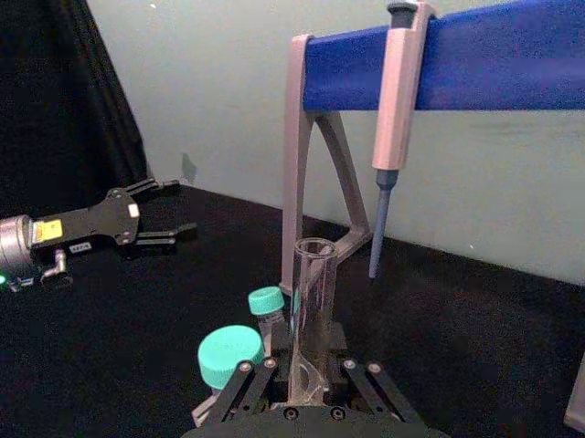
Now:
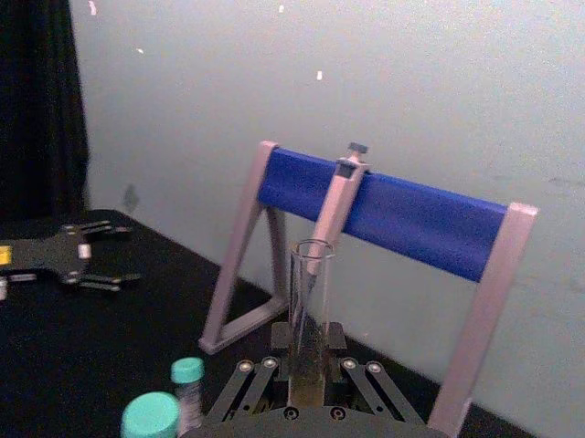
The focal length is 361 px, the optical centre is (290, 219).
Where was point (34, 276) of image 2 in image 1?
[90, 244]
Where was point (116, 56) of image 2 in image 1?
[134, 21]
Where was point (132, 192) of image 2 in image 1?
[188, 161]
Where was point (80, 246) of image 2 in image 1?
[129, 207]
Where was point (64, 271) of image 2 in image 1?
[117, 233]
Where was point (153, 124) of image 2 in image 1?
[186, 80]
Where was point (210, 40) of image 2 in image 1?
out of view
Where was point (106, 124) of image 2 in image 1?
[146, 98]
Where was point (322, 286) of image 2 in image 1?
moved
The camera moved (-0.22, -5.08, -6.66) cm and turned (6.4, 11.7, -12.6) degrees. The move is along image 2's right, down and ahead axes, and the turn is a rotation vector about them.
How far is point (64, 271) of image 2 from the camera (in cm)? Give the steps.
Same point in image 1: (117, 233)
Lens distortion: small
With the camera's turn undone = (117, 233) rotated by (-6.4, -11.7, 12.6) degrees = (11, 226)
Parallax in x = 11 - 64 = -53 px
Pixels from centre = 11 - 290 = -279 px
Depth = (focal length × move right - pixels from centre × move ahead) / parallax = (361 × (-0.22) - (-279) × (-6.66)) / (-53) = (-79.42 - 1858.14) / (-53) = -1937.56 / (-53) = 36.6 cm
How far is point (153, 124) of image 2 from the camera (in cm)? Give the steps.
Same point in image 1: (186, 80)
Lens distortion: small
With the camera's turn undone = (186, 80) rotated by (-6.4, -11.7, 12.6) degrees = (138, 88)
Parallax in y = 88 - 124 = -36 px
Pixels from centre = 88 - 219 = -131 px
Depth = (focal length × move down - pixels from centre × move ahead) / parallax = (361 × (-5.08) - (-131) × (-6.66)) / (-36) = (-1833.88 - 872.46) / (-36) = -2706.34 / (-36) = 75.2 cm
